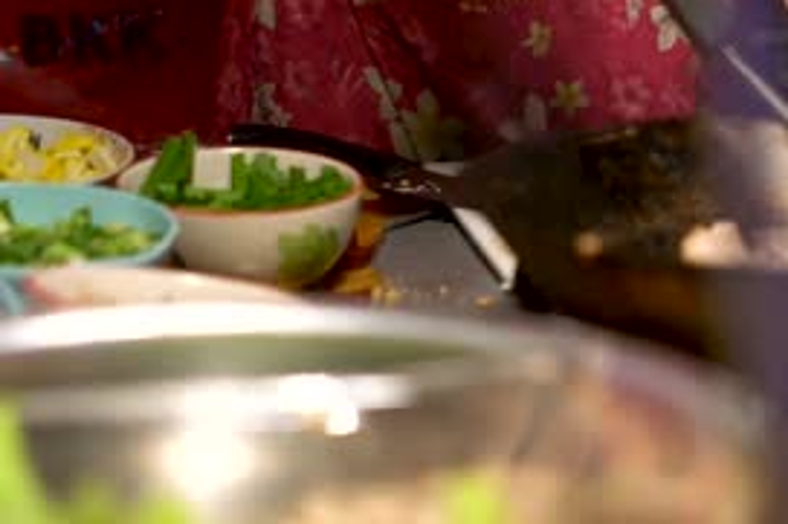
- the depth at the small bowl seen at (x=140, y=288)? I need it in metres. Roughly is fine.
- 1.22 metres
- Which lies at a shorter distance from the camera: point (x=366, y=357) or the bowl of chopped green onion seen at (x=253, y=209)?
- point (x=366, y=357)
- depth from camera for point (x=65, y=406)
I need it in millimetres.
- 919 millimetres
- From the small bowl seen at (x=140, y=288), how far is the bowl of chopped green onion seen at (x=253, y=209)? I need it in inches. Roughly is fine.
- 7 inches
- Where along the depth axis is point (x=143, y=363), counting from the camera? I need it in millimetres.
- 971 millimetres
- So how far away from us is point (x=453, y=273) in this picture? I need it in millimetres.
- 1405 millimetres
